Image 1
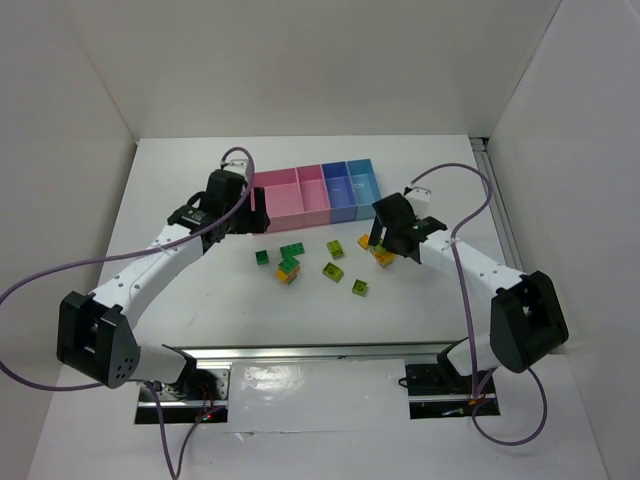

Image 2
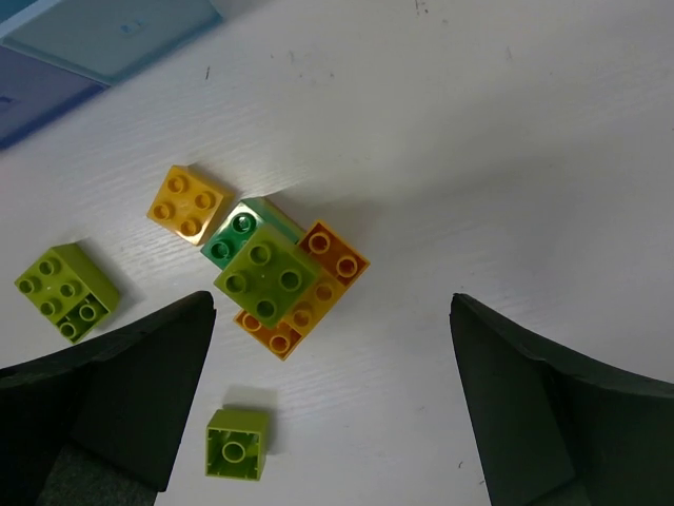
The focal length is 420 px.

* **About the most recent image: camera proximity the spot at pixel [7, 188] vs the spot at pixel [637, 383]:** the spot at pixel [637, 383]
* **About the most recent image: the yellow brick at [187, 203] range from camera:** 8.4 in
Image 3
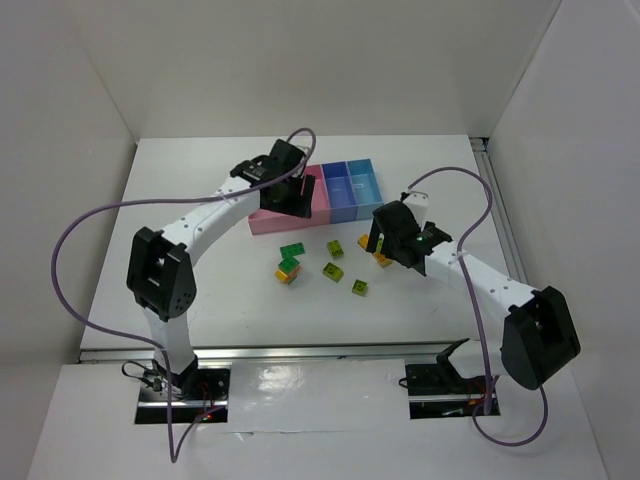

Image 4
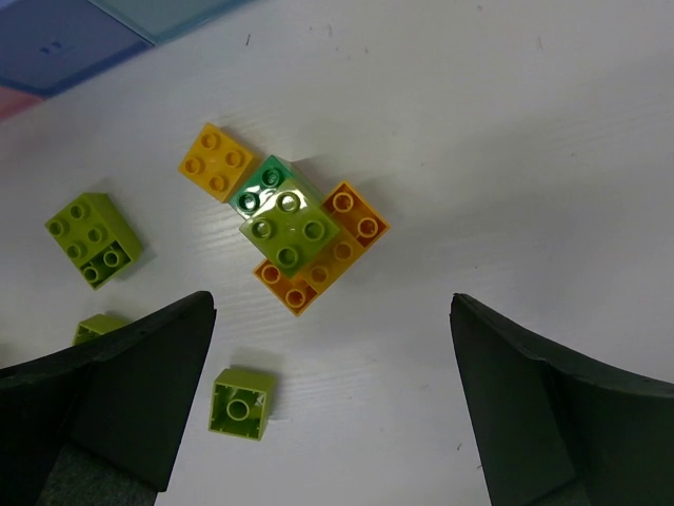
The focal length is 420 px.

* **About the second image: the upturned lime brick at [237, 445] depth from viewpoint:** 9.5 in
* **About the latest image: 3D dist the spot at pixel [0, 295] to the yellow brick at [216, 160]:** 6.8 in
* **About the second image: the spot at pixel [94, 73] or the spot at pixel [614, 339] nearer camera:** the spot at pixel [94, 73]
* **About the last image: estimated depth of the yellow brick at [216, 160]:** 8.8 in
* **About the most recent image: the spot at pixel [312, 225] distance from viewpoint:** 6.9 in
